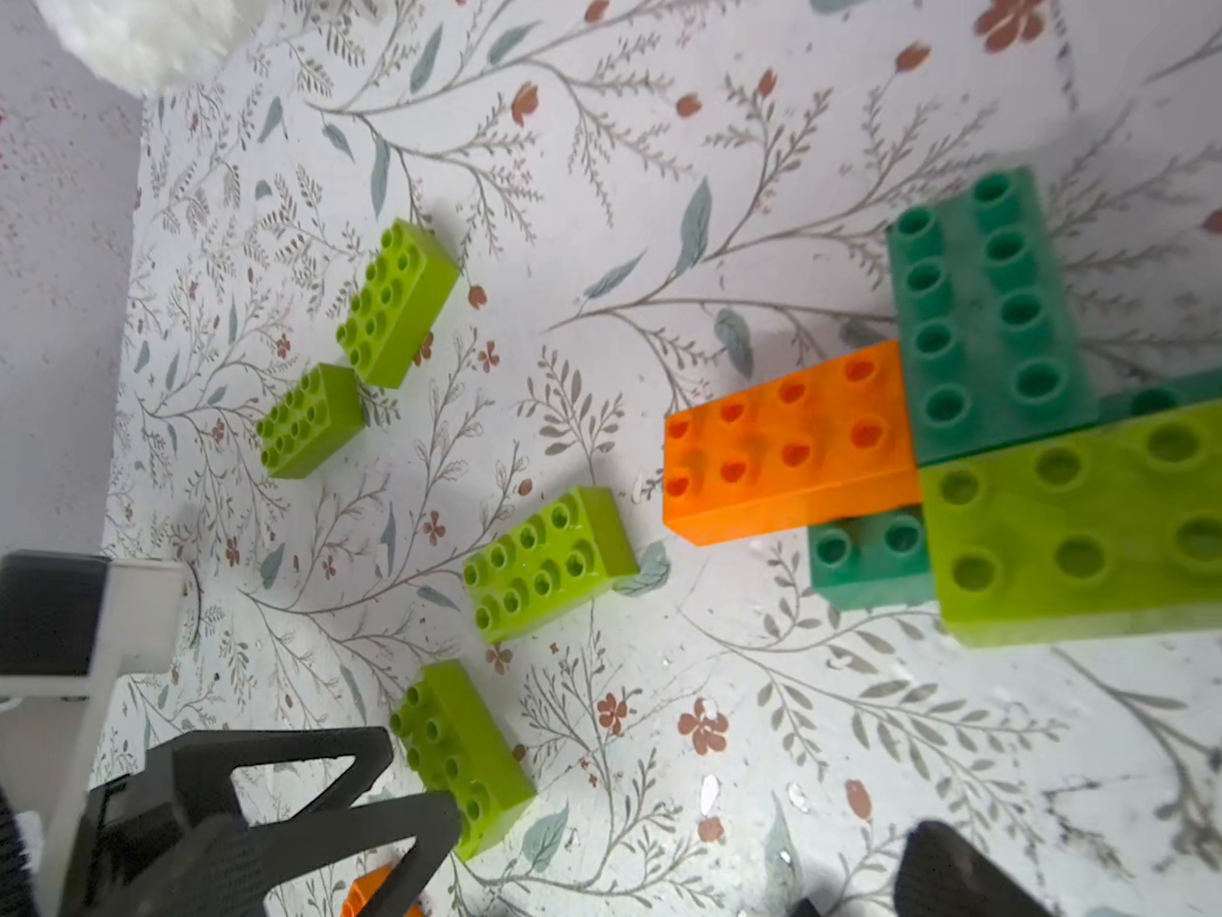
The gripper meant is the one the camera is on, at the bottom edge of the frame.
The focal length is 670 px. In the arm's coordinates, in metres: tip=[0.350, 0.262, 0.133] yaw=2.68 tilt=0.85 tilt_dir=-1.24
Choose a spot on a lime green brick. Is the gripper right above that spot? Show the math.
Lime green brick: pixel (555, 562)
Going straight down, the gripper lands at: (854, 711)
Error right in the picture ≈ -0.092 m
Error up in the picture ≈ 0.038 m
Picture right, in the arm's axes = (cos(yaw), sin(yaw)) = (cos(2.68), sin(2.68)) = (-0.895, 0.445)
Picture up, in the arm's axes = (-sin(yaw), cos(yaw)) = (-0.445, -0.895)
Move = error right · picture right + error up · picture up = -0.092 · (-0.895, 0.445) + 0.038 · (-0.445, -0.895) = (0.065, -0.075) m
Target = tip + move = (0.350, 0.262) + (0.065, -0.075) = (0.415, 0.187) m
Distance to move = √(0.065² + (-0.075)²) = 0.099 m
Lined up (within 0.02 m)? 0.099 ≥ 0.02, so no
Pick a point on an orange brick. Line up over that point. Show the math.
Orange brick: pixel (796, 453)
Going straight down, the gripper lands at: (854, 711)
Error right in the picture ≈ 0.002 m
Error up in the picture ≈ 0.064 m
Picture right, in the arm's axes = (cos(yaw), sin(yaw)) = (cos(2.68), sin(2.68)) = (-0.895, 0.445)
Picture up, in the arm's axes = (-sin(yaw), cos(yaw)) = (-0.445, -0.895)
Move = error right · picture right + error up · picture up = 0.002 · (-0.895, 0.445) + 0.064 · (-0.445, -0.895) = (-0.030, -0.056) m
Target = tip + move = (0.350, 0.262) + (-0.030, -0.056) = (0.320, 0.206) m
Distance to move = √((-0.030)² + (-0.056)²) = 0.064 m
Lined up before moving (within 0.02 m)? 0.064 ≥ 0.02, so no
